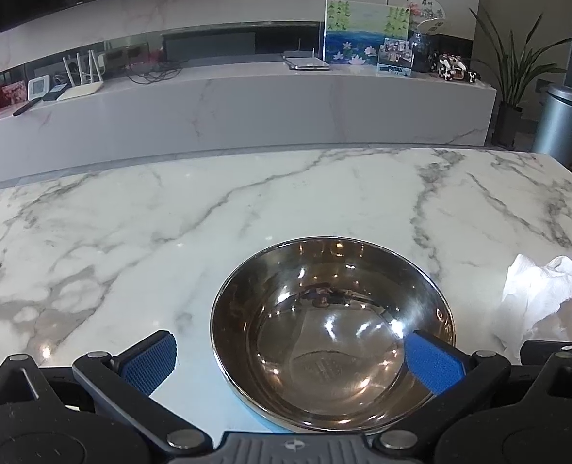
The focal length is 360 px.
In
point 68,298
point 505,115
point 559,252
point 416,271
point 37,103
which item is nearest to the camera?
point 416,271

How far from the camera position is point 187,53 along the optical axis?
1439mm

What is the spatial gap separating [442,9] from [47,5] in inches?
67.91

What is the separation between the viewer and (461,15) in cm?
137.1

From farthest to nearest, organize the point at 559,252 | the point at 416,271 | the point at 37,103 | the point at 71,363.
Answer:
the point at 37,103 → the point at 559,252 → the point at 71,363 → the point at 416,271

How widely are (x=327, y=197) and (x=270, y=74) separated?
1053mm

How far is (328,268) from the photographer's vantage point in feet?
0.735

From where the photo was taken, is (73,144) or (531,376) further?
(73,144)

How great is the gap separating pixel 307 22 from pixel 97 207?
1.372 m

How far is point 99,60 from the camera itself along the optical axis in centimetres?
129.2

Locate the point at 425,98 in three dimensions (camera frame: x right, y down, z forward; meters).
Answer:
(0.588, -0.573, 1.387)

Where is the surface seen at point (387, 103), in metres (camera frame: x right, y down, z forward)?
(0.416, -0.534, 1.390)

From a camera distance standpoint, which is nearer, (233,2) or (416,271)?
(416,271)

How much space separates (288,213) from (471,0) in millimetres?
1709

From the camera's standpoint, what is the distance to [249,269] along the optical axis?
0.211 m

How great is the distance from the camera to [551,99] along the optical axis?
4.322 feet

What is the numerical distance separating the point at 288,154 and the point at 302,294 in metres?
0.310

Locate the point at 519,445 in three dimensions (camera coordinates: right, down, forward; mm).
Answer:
(44, 39, 48)

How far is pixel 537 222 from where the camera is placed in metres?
0.378

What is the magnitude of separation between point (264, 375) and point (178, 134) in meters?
1.335

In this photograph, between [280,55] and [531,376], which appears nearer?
[531,376]

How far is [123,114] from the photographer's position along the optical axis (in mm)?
1269

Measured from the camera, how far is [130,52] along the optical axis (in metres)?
1.340
